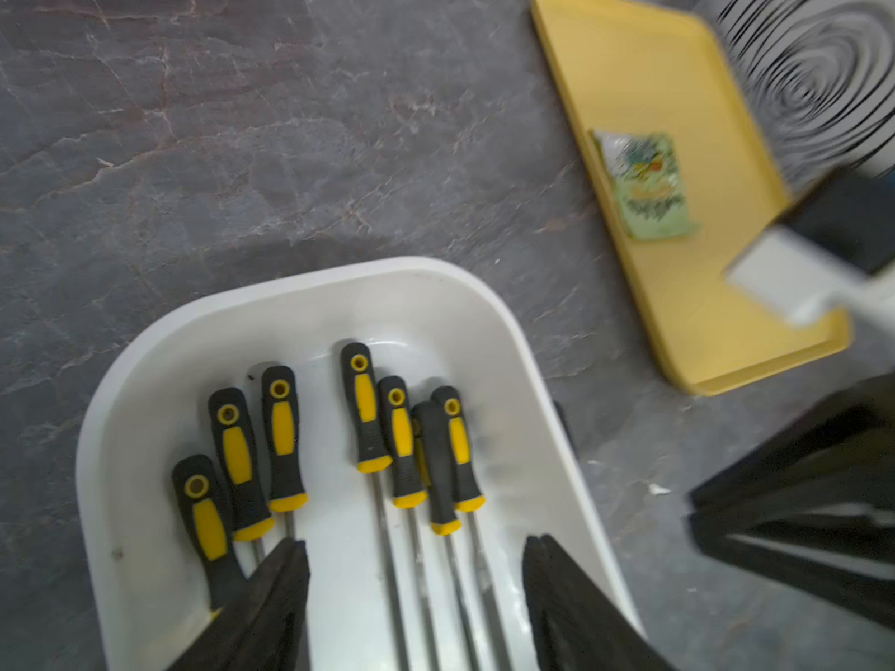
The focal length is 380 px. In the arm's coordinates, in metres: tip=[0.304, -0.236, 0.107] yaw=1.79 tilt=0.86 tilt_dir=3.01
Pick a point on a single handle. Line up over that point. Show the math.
Single handle: at (366, 407)
Where the gripper would land: (340, 514)
Offset right in the image: about 0.008 m
Offset up in the image: about 0.048 m
Image right, in the arm's axes = (cos(yaw), sin(yaw)) = (cos(1.79), sin(1.79)) = (-0.217, 0.976)
Image up, in the arm's axes = (-sin(yaw), cos(yaw)) = (-0.976, -0.217)
Move = offset right * image right + offset up * image up = 0.008 * (-0.217, 0.976) + 0.048 * (-0.976, -0.217) = (-0.049, -0.003) m
New position = tip + move = (0.304, -0.236) + (-0.049, -0.003) = (0.255, -0.239) m
Distance to move = sqrt((-0.049)^2 + (-0.003)^2) = 0.049 m
Lined up before the move (within 0.02 m)? 0.049 >= 0.02, so no
